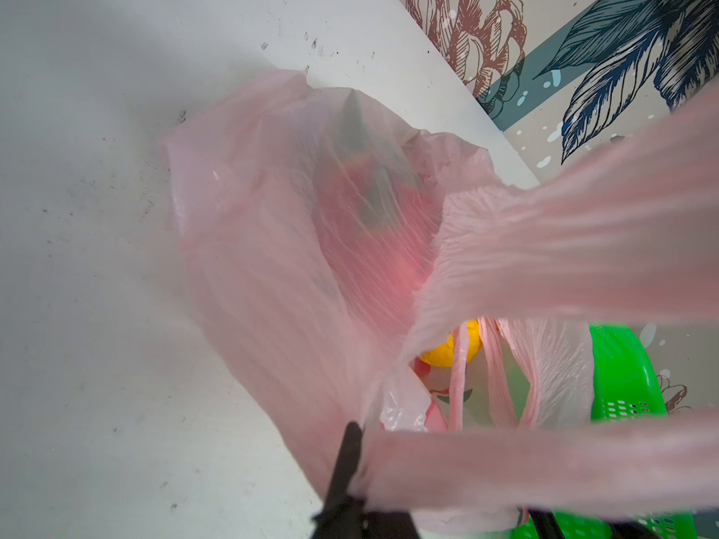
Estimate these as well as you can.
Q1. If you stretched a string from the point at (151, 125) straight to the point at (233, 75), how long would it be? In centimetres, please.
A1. about 7.9 cm

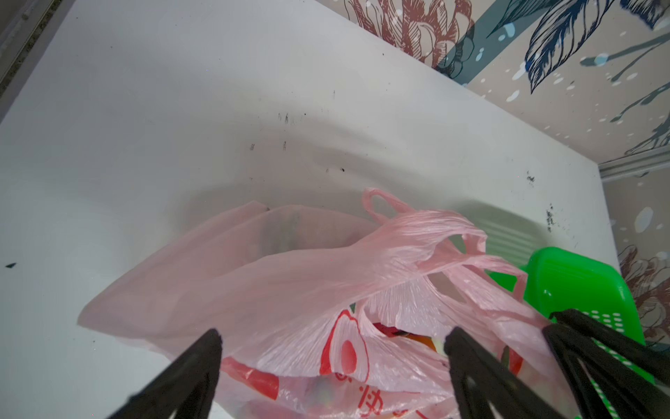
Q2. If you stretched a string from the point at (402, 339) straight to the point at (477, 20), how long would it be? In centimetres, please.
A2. about 49.2 cm

